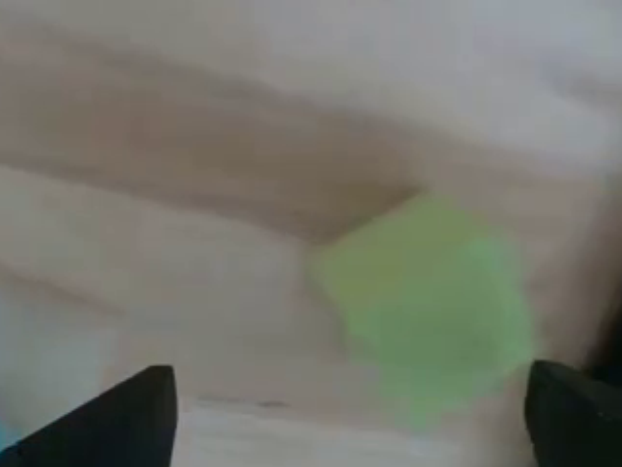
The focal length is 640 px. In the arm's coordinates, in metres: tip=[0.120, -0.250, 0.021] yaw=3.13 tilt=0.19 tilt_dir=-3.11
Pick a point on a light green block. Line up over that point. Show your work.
Light green block: pixel (422, 261)
Where the gripper would land: (311, 313)
Offset right in the image ~ 0.019 m
Offset up in the image ~ 0.015 m
Image right, in the arm's axes = (cos(yaw), sin(yaw)) = (cos(3.13), sin(3.13)) = (-1.000, 0.012)
Image up, in the arm's axes = (-sin(yaw), cos(yaw)) = (-0.012, -1.000)
Move = offset right * image right + offset up * image up = 0.019 * (-1.000, 0.012) + 0.015 * (-0.012, -1.000) = (-0.019, -0.015) m
Target = tip + move = (0.120, -0.250) + (-0.019, -0.015) = (0.101, -0.265) m
Length of the move = sqrt((-0.019)**2 + (-0.015)**2) = 0.024 m
Lined up to begin with (within 0.02 m)? 0.024 >= 0.02, so no
